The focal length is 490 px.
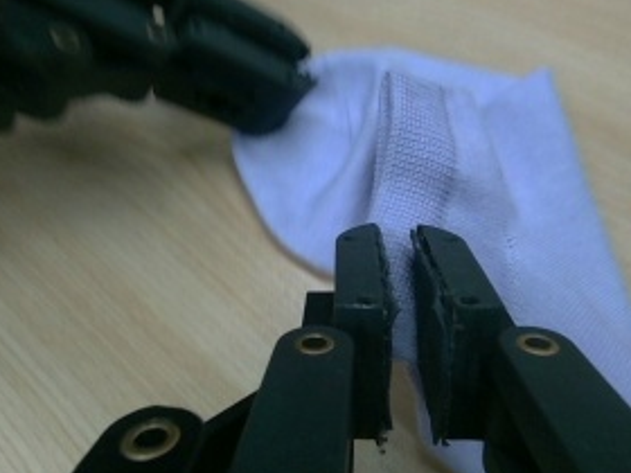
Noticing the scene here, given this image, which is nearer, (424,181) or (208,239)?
(424,181)

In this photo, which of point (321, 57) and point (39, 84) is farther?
point (321, 57)

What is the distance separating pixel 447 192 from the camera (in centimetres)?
9.9

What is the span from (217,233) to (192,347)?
0.032 metres

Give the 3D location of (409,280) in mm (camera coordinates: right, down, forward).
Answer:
(18, 8, 93)

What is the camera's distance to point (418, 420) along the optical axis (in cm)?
10.8

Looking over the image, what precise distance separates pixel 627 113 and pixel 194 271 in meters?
0.135

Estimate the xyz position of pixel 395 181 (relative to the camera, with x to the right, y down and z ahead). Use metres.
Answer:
(0.016, -0.011, 0.098)

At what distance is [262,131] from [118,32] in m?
0.048

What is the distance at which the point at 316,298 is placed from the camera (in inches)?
3.43

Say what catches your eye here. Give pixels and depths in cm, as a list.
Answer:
- sock (505, 167): 11.4 cm

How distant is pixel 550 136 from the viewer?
13.1 cm

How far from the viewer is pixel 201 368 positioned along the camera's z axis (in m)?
0.123

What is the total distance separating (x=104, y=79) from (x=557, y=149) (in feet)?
0.386

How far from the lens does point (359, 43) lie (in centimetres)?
16.7

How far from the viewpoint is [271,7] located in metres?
0.181

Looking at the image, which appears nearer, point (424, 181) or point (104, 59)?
point (424, 181)

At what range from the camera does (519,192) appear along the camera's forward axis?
0.108 meters
